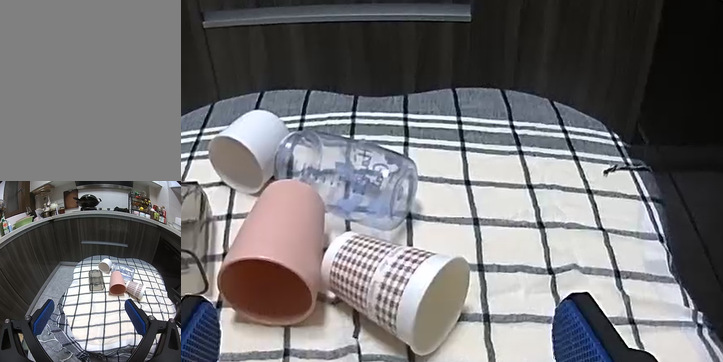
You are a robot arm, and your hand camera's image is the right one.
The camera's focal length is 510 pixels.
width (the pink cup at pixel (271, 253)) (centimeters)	6.8
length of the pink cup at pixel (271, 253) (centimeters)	12.0
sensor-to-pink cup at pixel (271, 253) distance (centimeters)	34.4
